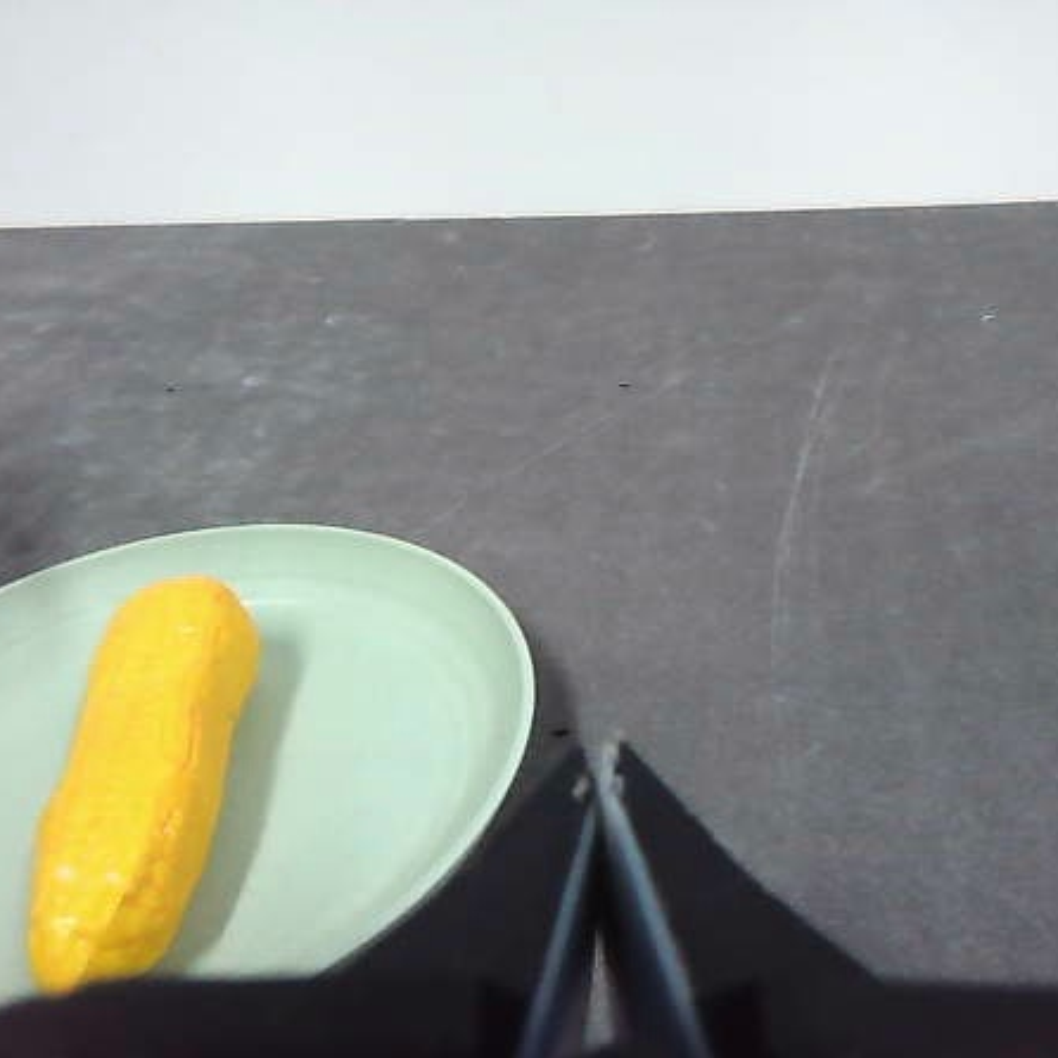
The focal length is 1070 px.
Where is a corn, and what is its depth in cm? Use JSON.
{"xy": [124, 829], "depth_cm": 24.3}
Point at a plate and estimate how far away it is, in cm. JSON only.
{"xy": [383, 729], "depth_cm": 31.3}
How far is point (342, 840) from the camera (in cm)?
28.0
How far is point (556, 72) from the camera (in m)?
0.706
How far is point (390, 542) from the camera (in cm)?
35.8
